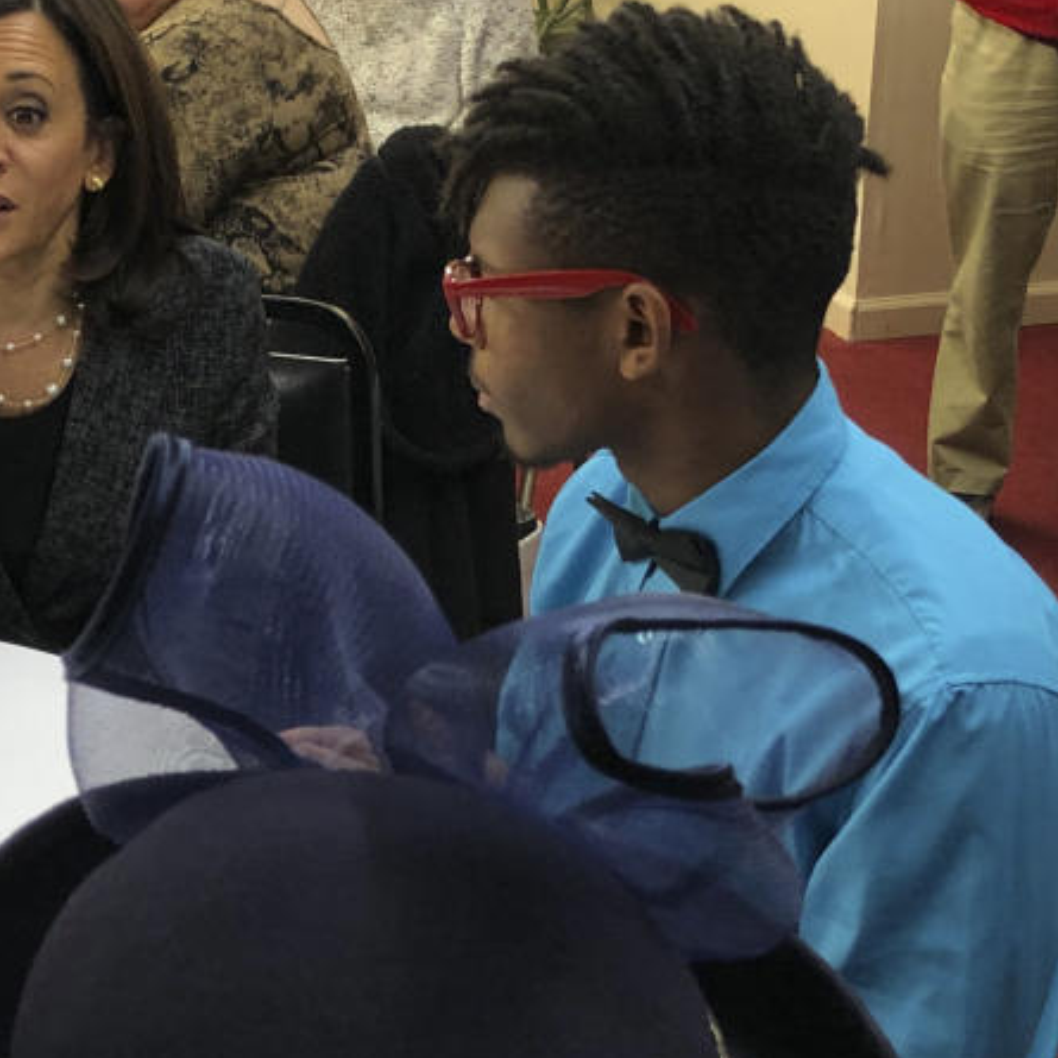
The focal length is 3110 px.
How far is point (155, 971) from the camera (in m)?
1.191
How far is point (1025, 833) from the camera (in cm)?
167.4
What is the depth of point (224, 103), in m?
3.032
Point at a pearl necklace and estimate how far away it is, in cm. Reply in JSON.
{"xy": [15, 345], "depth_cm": 242.3}
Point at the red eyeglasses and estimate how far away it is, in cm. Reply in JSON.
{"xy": [531, 288], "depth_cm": 179.1}
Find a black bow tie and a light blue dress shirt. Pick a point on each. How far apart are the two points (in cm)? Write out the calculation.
Black bow tie: at (664, 548), depth: about 180.9 cm
Light blue dress shirt: at (945, 781), depth: about 166.5 cm
Offset in the image plane: about 17.7 cm
Depth offset = 180.9 - 166.5 = 14.4 cm
Total distance = sqrt(offset in the image plane^2 + depth offset^2) = sqrt(17.7^2 + 14.4^2) = 22.8 cm
